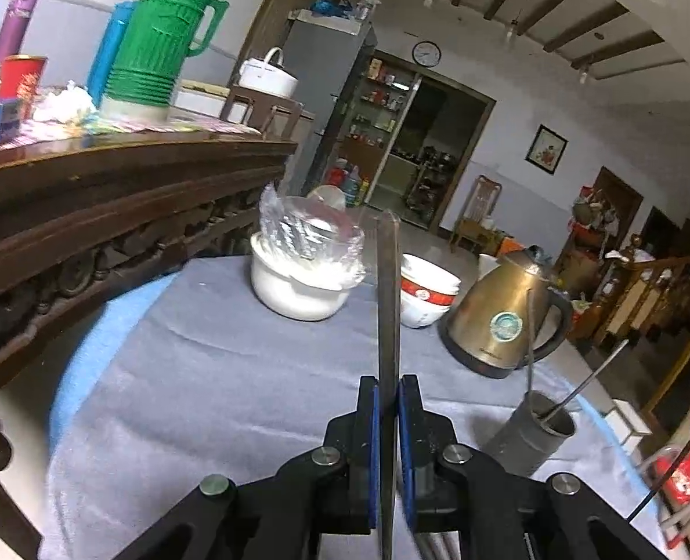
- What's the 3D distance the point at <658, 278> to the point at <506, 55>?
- 3.36 meters
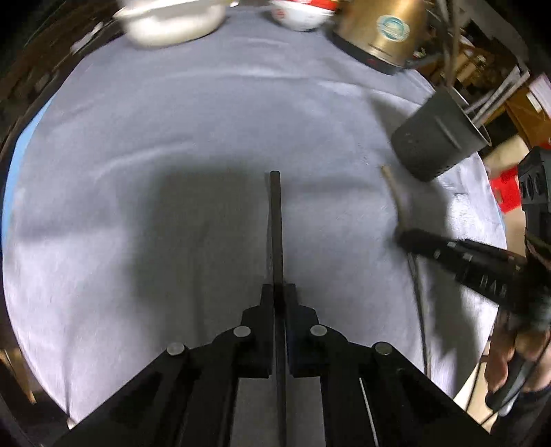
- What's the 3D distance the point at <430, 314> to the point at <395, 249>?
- 0.08 meters
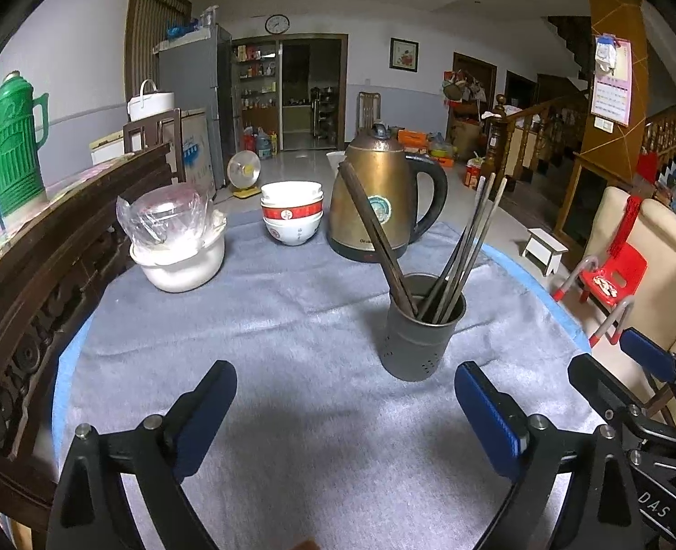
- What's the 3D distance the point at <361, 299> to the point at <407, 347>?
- 0.16 meters
